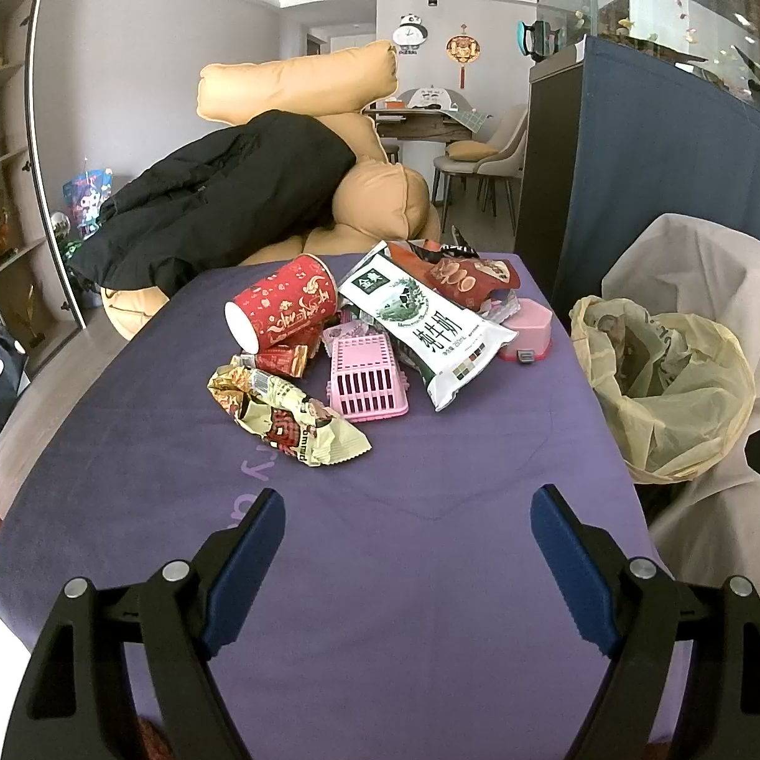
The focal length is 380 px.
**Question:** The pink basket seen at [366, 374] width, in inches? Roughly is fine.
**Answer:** approximately 2 in

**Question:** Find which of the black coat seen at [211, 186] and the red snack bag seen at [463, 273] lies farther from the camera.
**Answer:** the black coat

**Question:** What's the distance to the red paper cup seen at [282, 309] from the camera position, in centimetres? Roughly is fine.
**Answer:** approximately 30 cm

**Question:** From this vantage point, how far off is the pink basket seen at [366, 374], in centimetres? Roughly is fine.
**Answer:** approximately 27 cm

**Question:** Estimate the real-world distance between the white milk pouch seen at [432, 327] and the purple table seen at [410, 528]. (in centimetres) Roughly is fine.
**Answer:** approximately 16 cm

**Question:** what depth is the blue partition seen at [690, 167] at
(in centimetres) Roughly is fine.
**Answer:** approximately 41 cm

